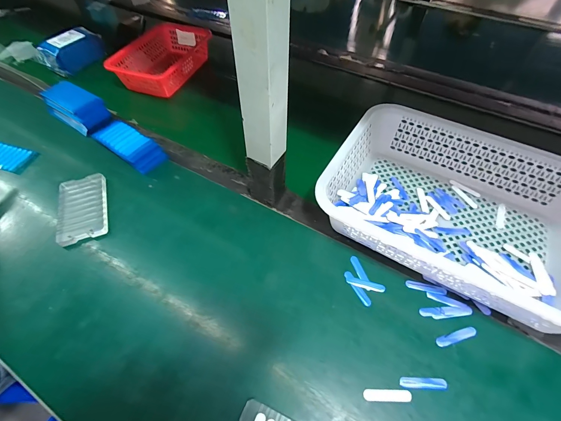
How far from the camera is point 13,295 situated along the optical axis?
0.383 m

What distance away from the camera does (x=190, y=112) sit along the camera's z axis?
28.87 inches

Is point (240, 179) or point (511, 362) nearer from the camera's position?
point (511, 362)

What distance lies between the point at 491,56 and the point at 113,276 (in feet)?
3.978

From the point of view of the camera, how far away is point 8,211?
46.3 centimetres

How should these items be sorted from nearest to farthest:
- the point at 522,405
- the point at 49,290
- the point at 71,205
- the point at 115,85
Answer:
1. the point at 522,405
2. the point at 49,290
3. the point at 71,205
4. the point at 115,85

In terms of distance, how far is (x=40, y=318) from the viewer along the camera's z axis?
361 mm

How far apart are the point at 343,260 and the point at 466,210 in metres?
0.224

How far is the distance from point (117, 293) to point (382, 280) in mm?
361

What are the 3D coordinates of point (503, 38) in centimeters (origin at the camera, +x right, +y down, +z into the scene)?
(69.2, -53.3, 88.6)

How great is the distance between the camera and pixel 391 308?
14.44 inches

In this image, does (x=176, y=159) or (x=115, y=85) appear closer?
(x=176, y=159)

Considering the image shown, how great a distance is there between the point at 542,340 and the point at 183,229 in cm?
48.9

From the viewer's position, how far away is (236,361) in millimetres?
335

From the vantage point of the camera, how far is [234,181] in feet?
1.619

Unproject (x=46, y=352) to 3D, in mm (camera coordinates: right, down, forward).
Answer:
(-279, 168, 341)

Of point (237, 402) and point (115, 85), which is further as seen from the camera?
point (115, 85)

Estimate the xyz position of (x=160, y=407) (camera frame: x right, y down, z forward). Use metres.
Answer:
(-0.131, 0.215, 0.313)

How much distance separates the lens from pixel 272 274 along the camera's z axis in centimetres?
40.0

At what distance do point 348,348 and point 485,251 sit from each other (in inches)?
9.79

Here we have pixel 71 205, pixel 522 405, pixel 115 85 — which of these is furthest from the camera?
pixel 115 85

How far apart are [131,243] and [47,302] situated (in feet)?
0.397

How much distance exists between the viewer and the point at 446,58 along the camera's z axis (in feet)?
3.302
